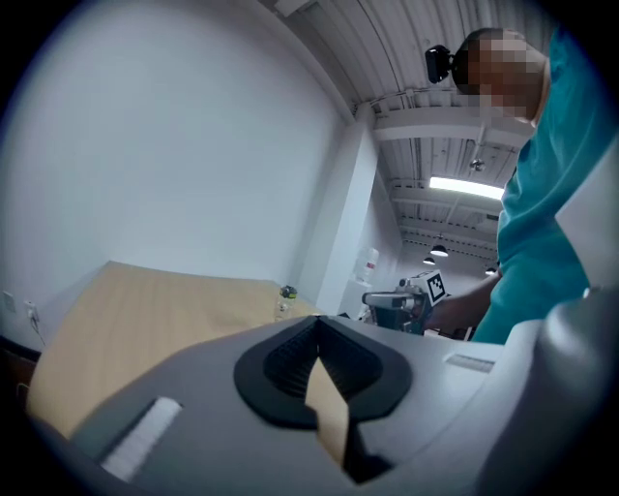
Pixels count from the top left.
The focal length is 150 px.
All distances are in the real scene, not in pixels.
A straight line from the point at x=326, y=160 to the point at x=273, y=275 would be 106.3 centimetres long.
Comparing how far the point at x=329, y=170 and the point at x=212, y=334 are from the camera, the farther is the point at x=329, y=170.
Measured from the camera, the point at x=354, y=291 is 160.3 centimetres away.
Between the point at x=273, y=275 and the point at x=218, y=267, the nearer to the camera turns out to be the point at x=218, y=267.
